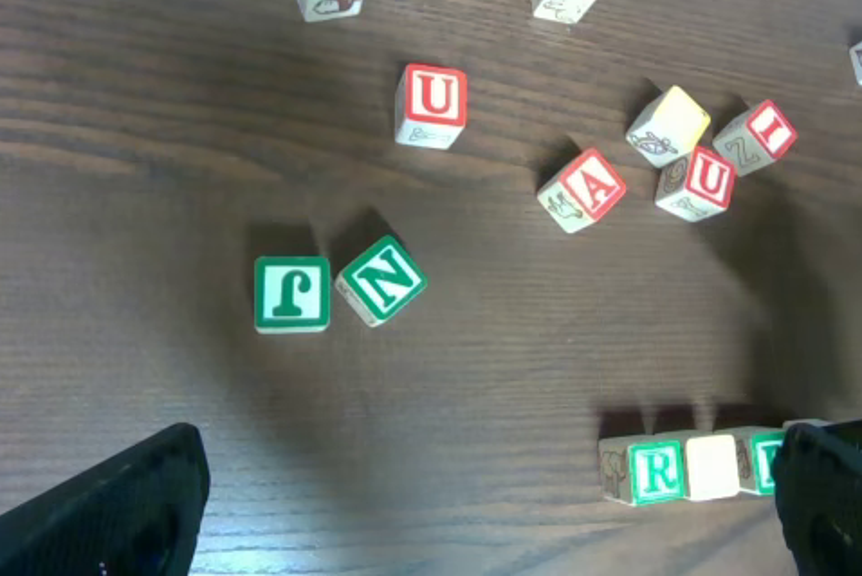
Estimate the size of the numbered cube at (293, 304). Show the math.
Actual size ~ 3.1 cm
Opposite edges: (293, 259), (293, 333)
Size in the image = 333 - 259 = 74 px
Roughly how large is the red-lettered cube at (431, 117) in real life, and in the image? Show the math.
Actual size ~ 3.9 cm
Opposite edges: (431, 67), (431, 147)
Size in the image = 147 - 67 = 80 px
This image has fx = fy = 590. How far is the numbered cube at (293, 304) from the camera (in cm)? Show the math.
Distance from the camera = focal length * actual size / size in the image = 590 * 3.1 / 74 = 24.7 cm
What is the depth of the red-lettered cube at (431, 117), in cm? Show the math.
Distance from the camera = focal length * actual size / size in the image = 590 * 3.9 / 80 = 28.8 cm
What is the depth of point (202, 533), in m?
0.24
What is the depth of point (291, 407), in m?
0.27
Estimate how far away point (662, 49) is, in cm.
37.8
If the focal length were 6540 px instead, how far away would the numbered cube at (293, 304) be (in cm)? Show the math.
Distance from the camera = focal length * actual size / size in the image = 6540 * 3.1 / 74 = 274.0 cm
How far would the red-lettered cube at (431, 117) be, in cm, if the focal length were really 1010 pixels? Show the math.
Distance from the camera = focal length * actual size / size in the image = 1010 * 3.9 / 80 = 49.2 cm
